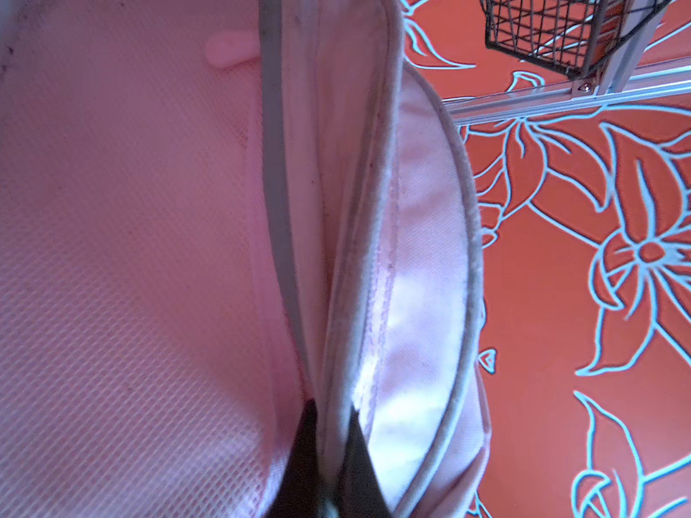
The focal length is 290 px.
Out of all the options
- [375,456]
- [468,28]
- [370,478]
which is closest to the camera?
[370,478]

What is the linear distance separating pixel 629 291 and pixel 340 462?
0.585 meters

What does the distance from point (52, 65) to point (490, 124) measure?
629 mm

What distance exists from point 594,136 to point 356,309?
2.002 ft

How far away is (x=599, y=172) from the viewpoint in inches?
19.25

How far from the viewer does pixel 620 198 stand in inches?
18.75

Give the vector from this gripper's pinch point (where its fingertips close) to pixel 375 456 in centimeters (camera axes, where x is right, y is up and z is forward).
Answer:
(1.7, -1.8, 1.1)

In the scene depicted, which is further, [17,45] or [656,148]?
[656,148]

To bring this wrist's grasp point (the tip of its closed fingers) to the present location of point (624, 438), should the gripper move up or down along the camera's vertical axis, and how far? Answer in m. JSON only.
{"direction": "down", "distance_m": 0.204}

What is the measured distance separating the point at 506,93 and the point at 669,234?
315mm

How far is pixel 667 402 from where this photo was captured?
1.474 feet

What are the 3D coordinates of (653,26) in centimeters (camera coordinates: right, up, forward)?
(36.6, 26.0, 36.0)

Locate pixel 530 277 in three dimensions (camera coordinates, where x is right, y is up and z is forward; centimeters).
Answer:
(32.3, -3.0, 53.4)

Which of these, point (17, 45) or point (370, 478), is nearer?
point (370, 478)

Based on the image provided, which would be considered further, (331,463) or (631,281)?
(631,281)

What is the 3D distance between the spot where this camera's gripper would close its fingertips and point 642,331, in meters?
0.579

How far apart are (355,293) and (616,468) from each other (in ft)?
2.083

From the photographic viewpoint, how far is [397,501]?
0.117 metres

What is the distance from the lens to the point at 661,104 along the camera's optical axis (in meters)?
0.455

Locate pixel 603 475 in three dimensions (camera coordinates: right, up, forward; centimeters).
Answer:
(39.4, -31.2, 48.4)

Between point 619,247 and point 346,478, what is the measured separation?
0.590 meters

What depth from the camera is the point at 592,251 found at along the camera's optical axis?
49.2cm

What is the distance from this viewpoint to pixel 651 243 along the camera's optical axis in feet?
1.505

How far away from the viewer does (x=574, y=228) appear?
1.655 ft

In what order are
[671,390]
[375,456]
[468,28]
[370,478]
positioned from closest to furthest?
1. [370,478]
2. [375,456]
3. [468,28]
4. [671,390]

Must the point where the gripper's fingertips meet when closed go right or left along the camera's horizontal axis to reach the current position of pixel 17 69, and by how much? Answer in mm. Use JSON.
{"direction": "left", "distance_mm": 133}

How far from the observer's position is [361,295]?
0.260 ft
